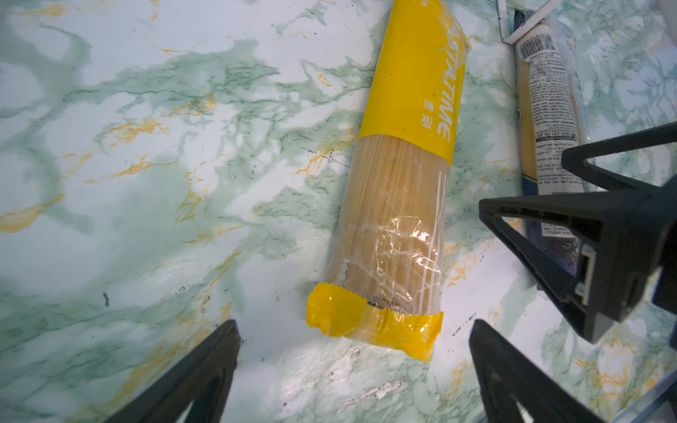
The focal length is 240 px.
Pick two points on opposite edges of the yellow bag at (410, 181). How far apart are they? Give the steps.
Physical span ≈ 24.9 cm
Opposite edges: (367, 342), (455, 19)
Span in the image = sqrt((455 - 367)^2 + (342 - 19)^2) = 335 px
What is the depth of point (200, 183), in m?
0.150
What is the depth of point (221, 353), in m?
0.084
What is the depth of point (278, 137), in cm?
17.0
